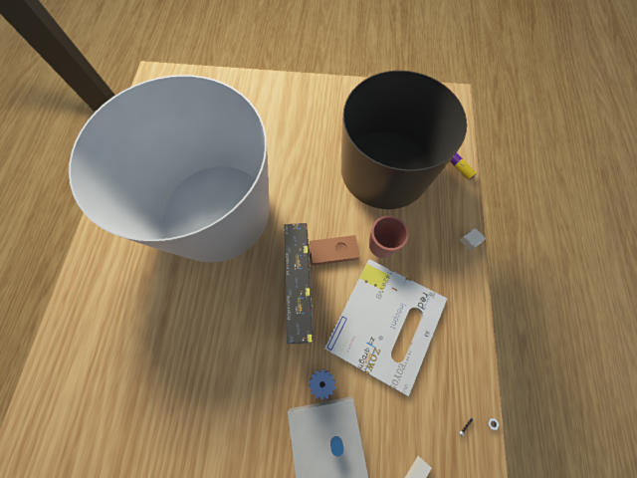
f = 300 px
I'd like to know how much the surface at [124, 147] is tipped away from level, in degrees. 82
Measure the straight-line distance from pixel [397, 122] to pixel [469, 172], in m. 0.157
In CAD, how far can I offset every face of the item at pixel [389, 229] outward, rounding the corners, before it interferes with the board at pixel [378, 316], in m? 0.011
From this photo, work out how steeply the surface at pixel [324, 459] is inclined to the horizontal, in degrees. 0
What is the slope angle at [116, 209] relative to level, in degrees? 82
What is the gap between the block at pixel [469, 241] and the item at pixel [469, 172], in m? 0.096
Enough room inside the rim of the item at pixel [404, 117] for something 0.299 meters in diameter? no
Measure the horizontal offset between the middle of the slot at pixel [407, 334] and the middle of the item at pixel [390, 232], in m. 0.146
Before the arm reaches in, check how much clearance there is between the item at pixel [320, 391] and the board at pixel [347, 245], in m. 0.158
